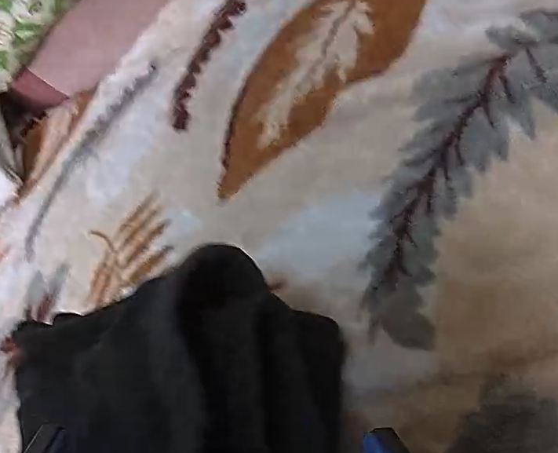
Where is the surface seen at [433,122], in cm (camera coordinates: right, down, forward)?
(6.6, -4.5, 19.6)

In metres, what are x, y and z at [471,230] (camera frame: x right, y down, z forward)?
(0.071, -0.001, 0.168)

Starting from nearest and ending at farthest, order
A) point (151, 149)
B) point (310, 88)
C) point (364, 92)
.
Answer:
point (364, 92)
point (310, 88)
point (151, 149)

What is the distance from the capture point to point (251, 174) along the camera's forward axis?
0.851 feet

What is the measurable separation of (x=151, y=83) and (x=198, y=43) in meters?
0.061

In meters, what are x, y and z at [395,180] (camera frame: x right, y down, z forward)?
(0.049, -0.020, 0.199)

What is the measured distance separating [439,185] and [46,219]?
39.1cm

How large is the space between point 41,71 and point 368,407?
544 millimetres

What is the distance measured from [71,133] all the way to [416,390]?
1.562 feet

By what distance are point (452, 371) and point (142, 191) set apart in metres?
0.248

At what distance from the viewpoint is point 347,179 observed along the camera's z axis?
0.216 meters

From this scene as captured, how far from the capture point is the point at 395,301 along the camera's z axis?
0.176 metres

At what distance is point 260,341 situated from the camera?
0.159 meters

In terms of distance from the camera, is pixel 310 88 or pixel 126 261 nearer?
pixel 310 88

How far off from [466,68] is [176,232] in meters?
0.184

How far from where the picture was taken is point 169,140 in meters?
0.335

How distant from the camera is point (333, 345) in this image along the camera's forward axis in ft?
0.583

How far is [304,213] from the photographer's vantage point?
225 millimetres

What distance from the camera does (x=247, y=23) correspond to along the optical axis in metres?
0.340

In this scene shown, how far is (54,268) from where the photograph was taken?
38.0 centimetres

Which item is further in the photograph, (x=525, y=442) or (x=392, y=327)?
(x=392, y=327)

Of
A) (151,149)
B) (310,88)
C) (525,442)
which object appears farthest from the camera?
(151,149)

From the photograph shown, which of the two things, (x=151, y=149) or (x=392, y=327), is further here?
(x=151, y=149)
